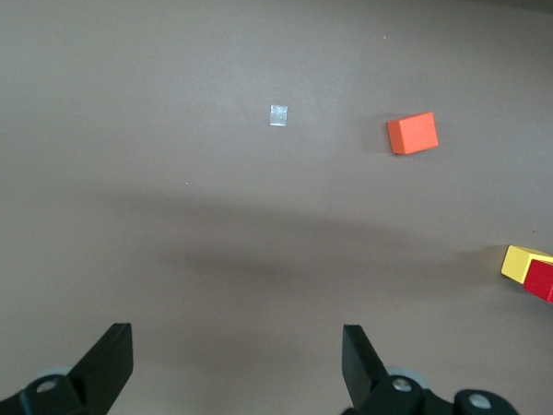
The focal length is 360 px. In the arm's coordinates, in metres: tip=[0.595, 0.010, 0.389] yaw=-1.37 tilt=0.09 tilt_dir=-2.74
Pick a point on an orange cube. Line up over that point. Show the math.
Orange cube: pixel (412, 134)
Spot straight below the gripper: (249, 192)
Gap right in the picture ≈ 0.230 m
Gap up in the picture ≈ 0.086 m
Picture right, in the arm's axes = (cos(yaw), sin(yaw)) = (cos(-1.37), sin(-1.37)) = (0.199, -0.980)
Picture up, in the arm's axes = (-sin(yaw), cos(yaw)) = (0.980, 0.199)
Move = gap right × picture right + gap up × picture up = 0.230 × (0.199, -0.980) + 0.086 × (0.980, 0.199) = (0.130, -0.208) m
Goal = tip + move = (0.595, 0.010) + (0.130, -0.208) = (0.725, -0.198) m
Distance to move = √(0.130² + (-0.208)²) = 0.245 m
Already lined up (within 0.02 m)? 0.245 ≥ 0.02, so no
